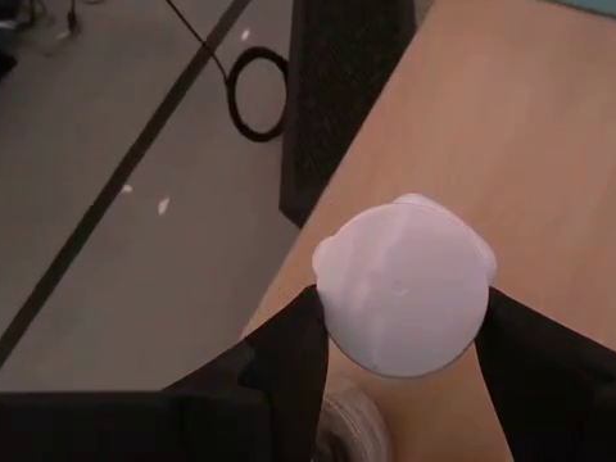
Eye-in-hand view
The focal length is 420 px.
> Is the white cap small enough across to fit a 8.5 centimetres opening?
yes
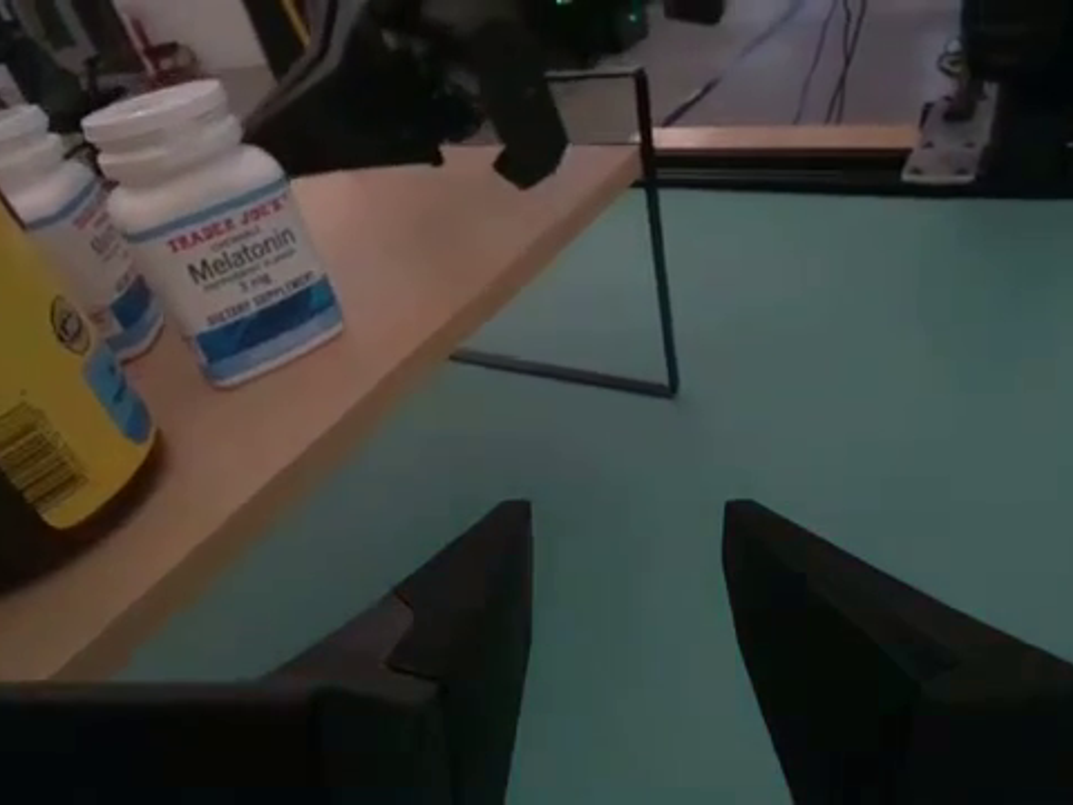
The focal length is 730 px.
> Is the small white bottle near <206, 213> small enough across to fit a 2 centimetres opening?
no
